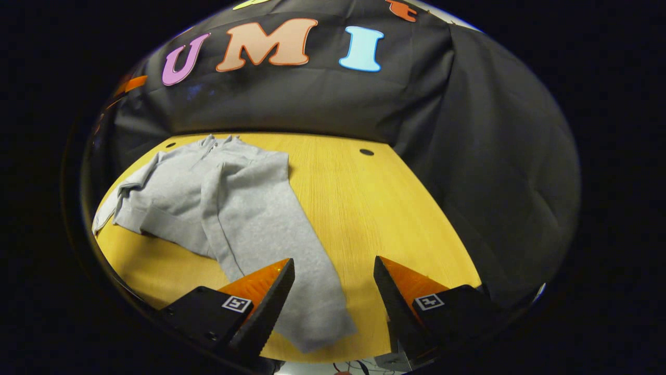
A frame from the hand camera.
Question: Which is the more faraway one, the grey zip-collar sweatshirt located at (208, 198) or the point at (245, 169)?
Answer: My answer is the point at (245, 169).

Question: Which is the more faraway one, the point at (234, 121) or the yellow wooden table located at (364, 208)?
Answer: My answer is the point at (234, 121).

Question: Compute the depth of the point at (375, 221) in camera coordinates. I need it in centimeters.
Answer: That's 30.8 centimeters.

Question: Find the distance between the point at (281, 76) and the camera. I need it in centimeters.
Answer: The point at (281, 76) sits about 46.7 centimeters away.

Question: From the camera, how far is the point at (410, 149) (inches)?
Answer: Looks like 27.8 inches.

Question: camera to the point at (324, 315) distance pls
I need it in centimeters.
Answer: The point at (324, 315) sits about 15.1 centimeters away.

